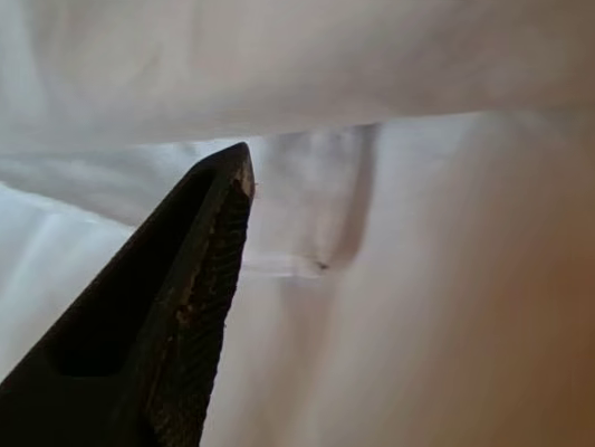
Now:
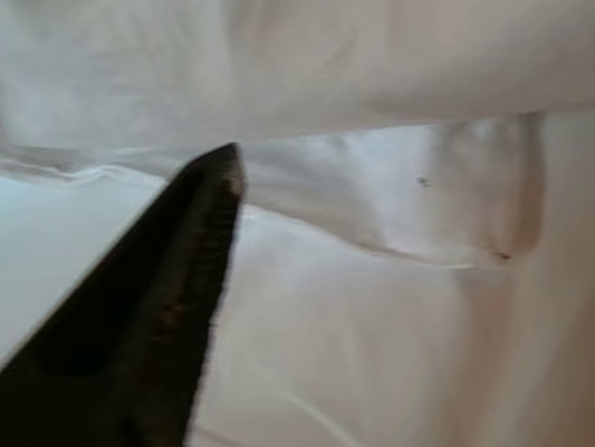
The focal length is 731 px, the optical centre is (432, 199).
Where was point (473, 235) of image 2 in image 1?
[297, 244]
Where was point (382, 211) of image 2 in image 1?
hidden
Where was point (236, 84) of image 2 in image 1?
[48, 97]
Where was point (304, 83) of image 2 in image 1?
[116, 97]
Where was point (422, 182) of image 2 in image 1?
hidden
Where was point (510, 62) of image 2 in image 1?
[316, 80]
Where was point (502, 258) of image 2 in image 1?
[321, 268]
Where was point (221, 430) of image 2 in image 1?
hidden
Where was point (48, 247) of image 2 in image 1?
out of view
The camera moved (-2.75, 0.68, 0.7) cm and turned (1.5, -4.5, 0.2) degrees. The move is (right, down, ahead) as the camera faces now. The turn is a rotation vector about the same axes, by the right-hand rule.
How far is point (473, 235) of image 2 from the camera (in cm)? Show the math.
Match in image 1: (297, 244)
Lens distortion: small
With the camera's turn undone = (297, 244) rotated by (-1.5, 4.5, -0.2) degrees = (356, 263)
Disparity in x = 356 − 473 = -117 px
Pixels from centre = 356 − 432 = -76 px
Depth = (focal length × move right − pixels from centre × move ahead) / disparity = (731 × (-2.75) − (-76) × 0.7) / (-117) = (-2010.25 − (-53.2)) / (-117) = -1957.05 / (-117) = 16.7 cm
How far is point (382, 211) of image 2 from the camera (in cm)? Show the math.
Match in image 1: hidden, so can't triangulate
Estimated depth ≈ 17.3 cm
